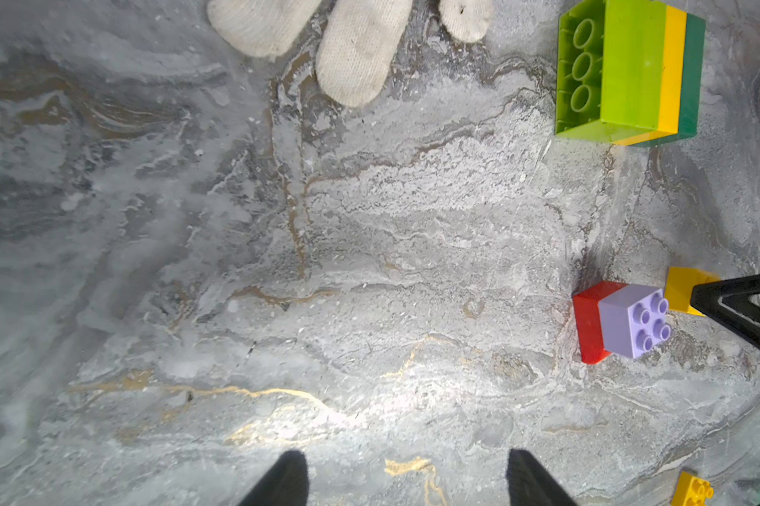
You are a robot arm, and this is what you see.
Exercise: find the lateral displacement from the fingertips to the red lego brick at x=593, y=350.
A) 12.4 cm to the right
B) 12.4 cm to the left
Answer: A
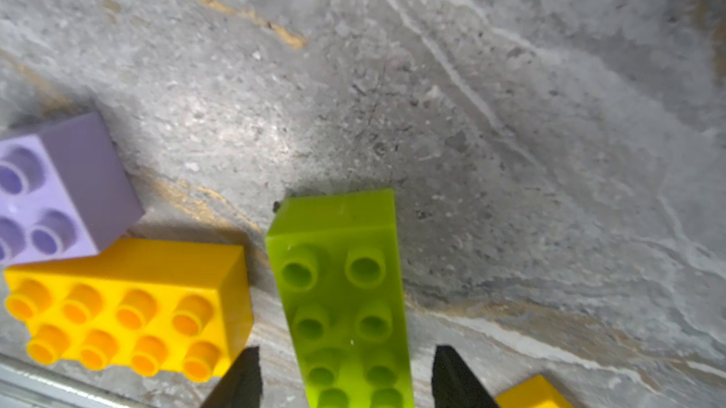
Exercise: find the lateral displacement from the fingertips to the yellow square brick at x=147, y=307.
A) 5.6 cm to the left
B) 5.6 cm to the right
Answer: A
